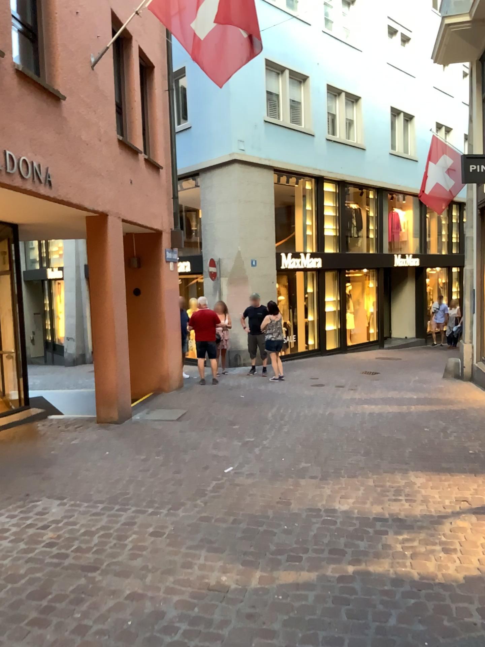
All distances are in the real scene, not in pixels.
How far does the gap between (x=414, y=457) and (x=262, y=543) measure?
224 centimetres

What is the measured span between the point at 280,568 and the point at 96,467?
232 cm

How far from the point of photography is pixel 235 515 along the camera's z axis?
3562 millimetres

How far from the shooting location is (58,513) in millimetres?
3518

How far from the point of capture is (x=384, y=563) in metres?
2.82

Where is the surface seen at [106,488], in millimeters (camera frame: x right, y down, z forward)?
(-1023, 1295, 4082)

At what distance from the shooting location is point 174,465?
476 cm

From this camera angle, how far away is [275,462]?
15.9ft

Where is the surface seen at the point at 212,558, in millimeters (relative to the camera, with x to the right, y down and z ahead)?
(-158, 1304, 2908)

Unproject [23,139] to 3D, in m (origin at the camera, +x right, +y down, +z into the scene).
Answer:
(-1.88, -1.52, 4.64)

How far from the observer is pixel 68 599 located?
2451 mm

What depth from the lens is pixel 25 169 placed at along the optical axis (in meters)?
4.66

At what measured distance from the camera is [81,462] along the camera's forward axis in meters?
4.73

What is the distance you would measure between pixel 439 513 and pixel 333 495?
749 millimetres

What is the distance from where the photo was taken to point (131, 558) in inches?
114
